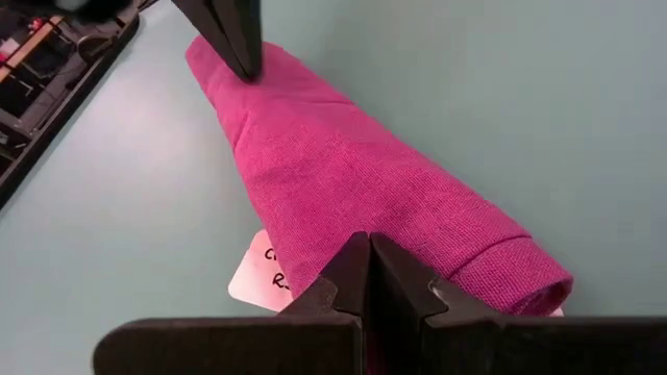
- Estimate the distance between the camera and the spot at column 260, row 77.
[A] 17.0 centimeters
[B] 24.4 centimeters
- A
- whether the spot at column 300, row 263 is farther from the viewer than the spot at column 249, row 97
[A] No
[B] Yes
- A
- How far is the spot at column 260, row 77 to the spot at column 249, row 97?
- 1.3 centimeters.
